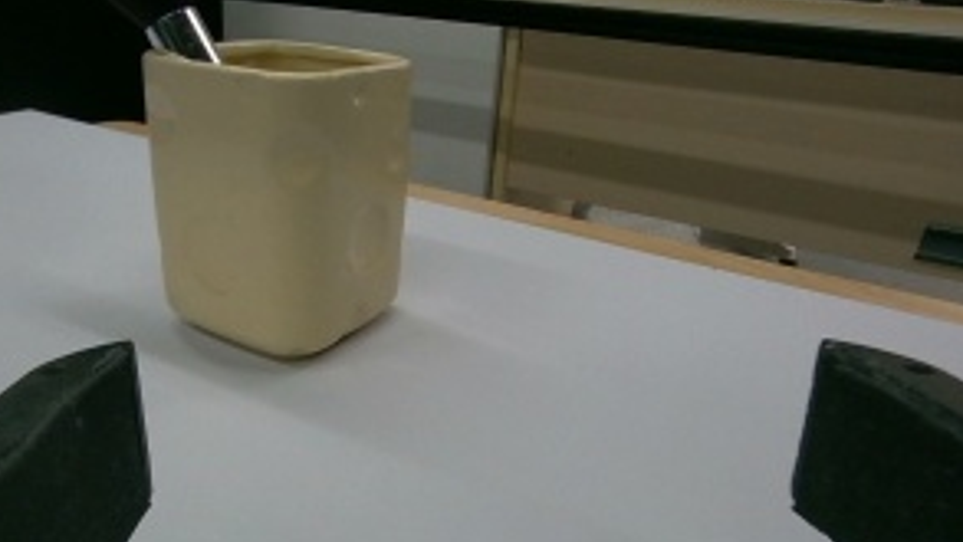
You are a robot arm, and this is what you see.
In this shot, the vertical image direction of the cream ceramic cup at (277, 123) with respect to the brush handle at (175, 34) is down.
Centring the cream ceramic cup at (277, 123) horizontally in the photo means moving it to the right.
